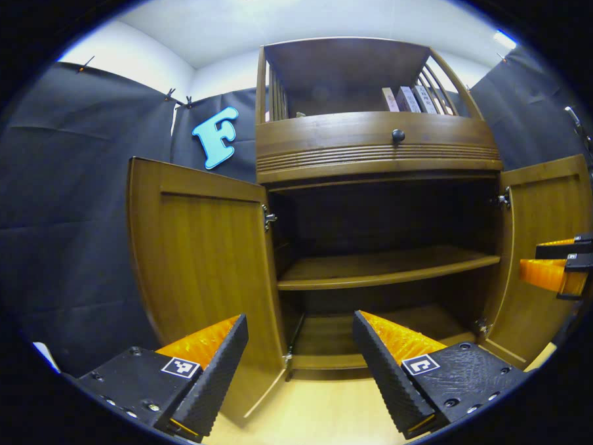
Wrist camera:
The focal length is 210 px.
Could you check if point (303, 352) is closer to the camera than 1000 mm? True or false? Answer: True.
What's the depth to point (428, 96)? Answer: ~522 mm.
Distance of the shoe cabinet at (378, 156) from the lens? Answer: ~365 mm.
